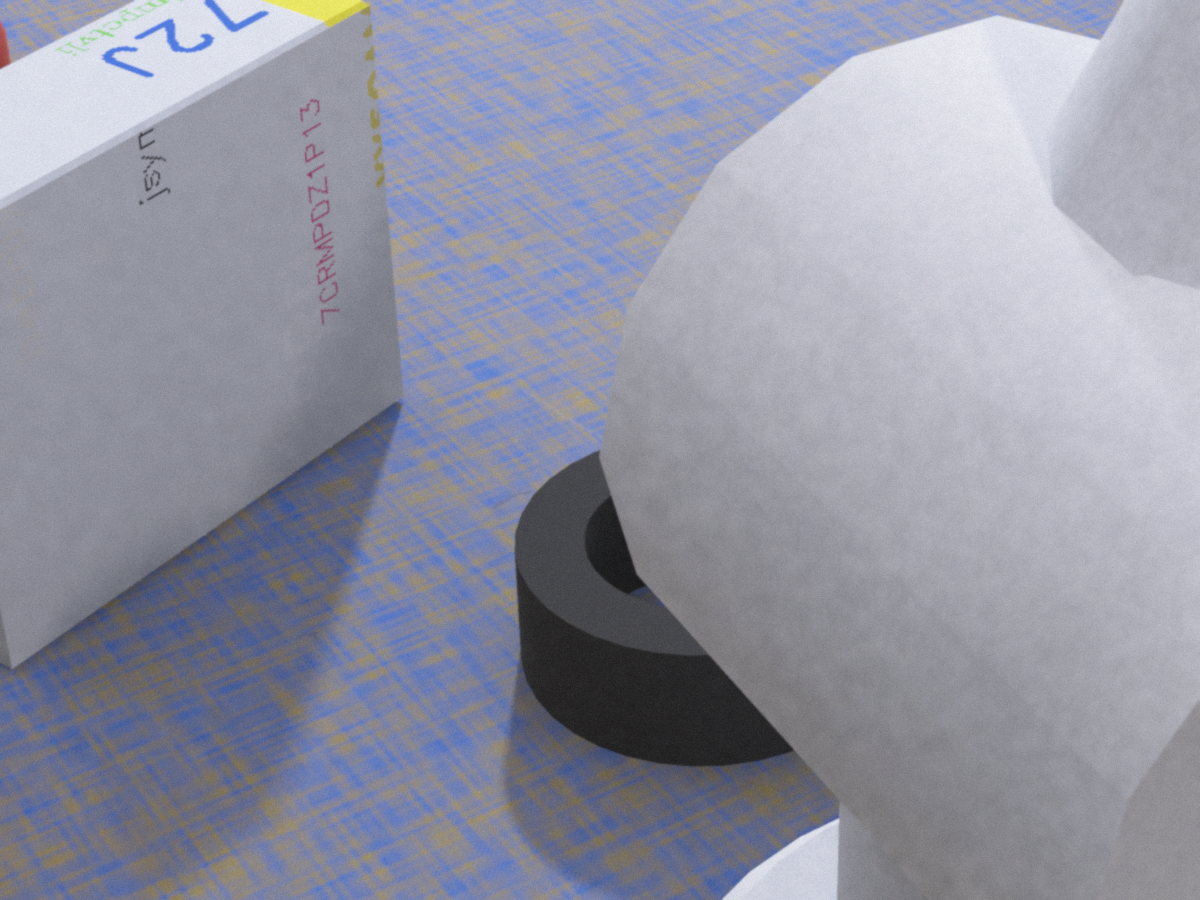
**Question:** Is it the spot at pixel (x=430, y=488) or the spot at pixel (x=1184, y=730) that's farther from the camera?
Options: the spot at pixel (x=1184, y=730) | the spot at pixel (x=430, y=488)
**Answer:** the spot at pixel (x=430, y=488)

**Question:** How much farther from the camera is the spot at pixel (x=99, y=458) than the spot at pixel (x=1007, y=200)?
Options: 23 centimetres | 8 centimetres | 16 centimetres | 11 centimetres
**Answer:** 16 centimetres

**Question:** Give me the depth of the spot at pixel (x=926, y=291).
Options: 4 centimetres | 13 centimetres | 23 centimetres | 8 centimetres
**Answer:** 23 centimetres

